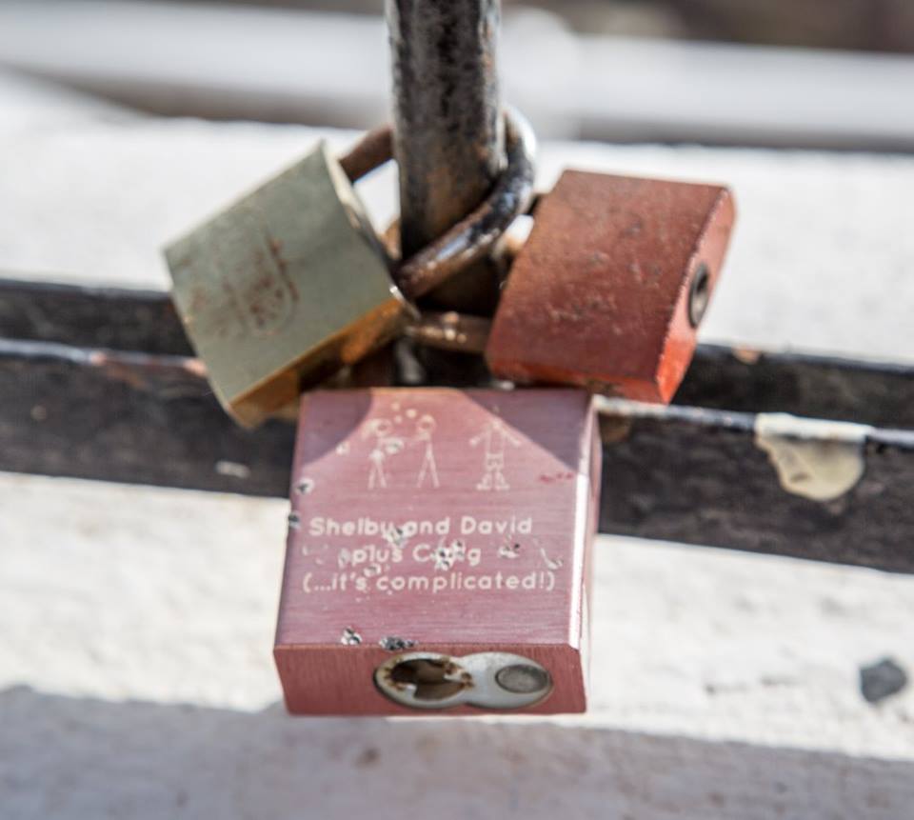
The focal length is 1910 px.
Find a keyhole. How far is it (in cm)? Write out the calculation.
Pixel: (430, 677)
Endpoints: (390, 672), (468, 683)
Span in the image = sqrt((468 - 390)**2 + (683 - 672)**2) = 79 px
True span ~ 1.1 cm
Depth = focal length * true span / span in the image = 1910 * 1.1 / 79 = 26.6 cm
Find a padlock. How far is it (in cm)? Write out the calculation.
Pixel: (317, 272)
Endpoints: (194, 344), (534, 150)
Span in the image = sqrt((534 - 194)**2 + (344 - 150)**2) = 391 px
True span ~ 5.5 cm
Depth = focal length * true span / span in the image = 1910 * 5.5 / 391 = 26.9 cm
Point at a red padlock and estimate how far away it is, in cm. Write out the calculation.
Pixel: (438, 551)
Endpoints: (358, 711), (521, 391)
Span in the image = sqrt((521 - 358)**2 + (711 - 391)**2) = 359 px
True span ~ 4.7 cm
Depth = focal length * true span / span in the image = 1910 * 4.7 / 359 = 25.0 cm
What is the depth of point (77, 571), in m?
0.325
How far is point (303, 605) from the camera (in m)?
0.247
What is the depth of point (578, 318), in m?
0.258
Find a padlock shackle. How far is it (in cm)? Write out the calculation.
Pixel: (468, 228)
Endpoints: (392, 262), (533, 165)
Span in the image = sqrt((533 - 392)**2 + (262 - 165)**2) = 171 px
True span ~ 2.4 cm
Depth = focal length * true span / span in the image = 1910 * 2.4 / 171 = 26.8 cm
